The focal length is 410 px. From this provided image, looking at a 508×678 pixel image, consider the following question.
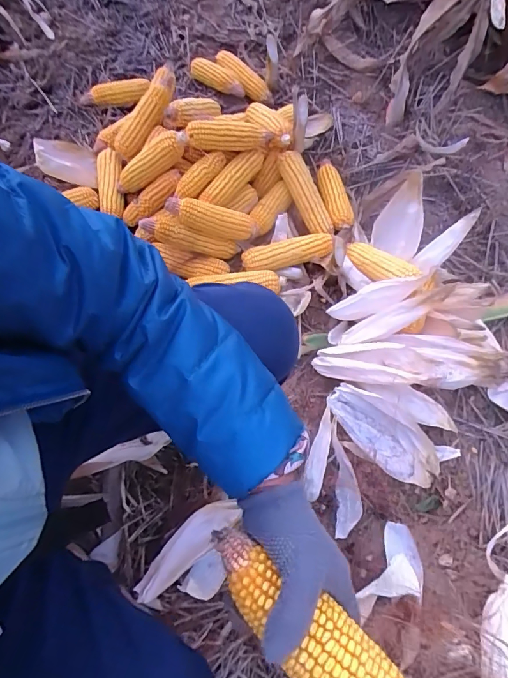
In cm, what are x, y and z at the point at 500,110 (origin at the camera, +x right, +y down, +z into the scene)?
(66.4, -61.6, 109.1)

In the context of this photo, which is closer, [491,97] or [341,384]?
[341,384]

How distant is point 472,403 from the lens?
0.77 m

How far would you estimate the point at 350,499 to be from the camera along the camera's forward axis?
0.66 metres

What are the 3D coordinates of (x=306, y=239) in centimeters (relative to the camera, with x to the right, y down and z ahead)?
(11.1, -21.0, 85.3)

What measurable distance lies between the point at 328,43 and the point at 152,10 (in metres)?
0.62

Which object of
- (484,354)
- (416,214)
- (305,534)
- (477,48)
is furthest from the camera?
(477,48)

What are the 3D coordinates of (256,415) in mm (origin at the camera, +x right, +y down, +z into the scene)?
(2, 60, 314)

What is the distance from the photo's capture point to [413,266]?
76.3 centimetres

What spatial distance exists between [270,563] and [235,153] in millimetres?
812

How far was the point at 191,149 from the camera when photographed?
0.85m

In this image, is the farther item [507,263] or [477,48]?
[477,48]

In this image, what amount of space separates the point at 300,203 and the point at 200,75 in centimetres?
57.3

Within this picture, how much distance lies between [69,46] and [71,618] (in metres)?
1.37

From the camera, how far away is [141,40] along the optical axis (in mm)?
1261

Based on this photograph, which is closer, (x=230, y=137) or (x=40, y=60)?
(x=230, y=137)

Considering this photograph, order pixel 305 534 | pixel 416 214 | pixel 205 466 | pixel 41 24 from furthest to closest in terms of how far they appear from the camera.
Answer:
pixel 41 24 > pixel 416 214 > pixel 205 466 > pixel 305 534

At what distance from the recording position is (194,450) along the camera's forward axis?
0.33m

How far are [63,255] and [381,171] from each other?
89.7cm

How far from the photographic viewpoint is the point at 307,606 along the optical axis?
274 millimetres

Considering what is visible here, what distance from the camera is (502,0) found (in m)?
0.91

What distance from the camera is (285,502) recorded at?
1.001 feet

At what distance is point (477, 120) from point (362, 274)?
54.8cm
